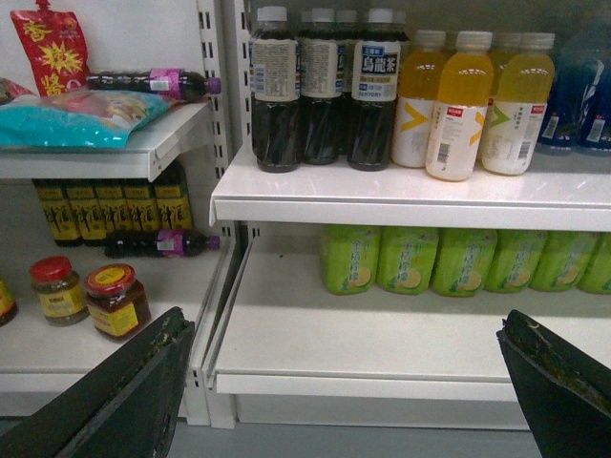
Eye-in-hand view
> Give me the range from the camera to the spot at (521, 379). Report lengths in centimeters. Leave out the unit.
9.0
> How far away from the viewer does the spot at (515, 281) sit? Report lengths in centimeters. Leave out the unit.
72.0
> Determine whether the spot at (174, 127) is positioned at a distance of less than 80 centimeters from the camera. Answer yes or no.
Yes
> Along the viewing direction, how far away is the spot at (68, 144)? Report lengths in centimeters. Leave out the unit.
42.0
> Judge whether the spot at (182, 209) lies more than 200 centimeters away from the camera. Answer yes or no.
No
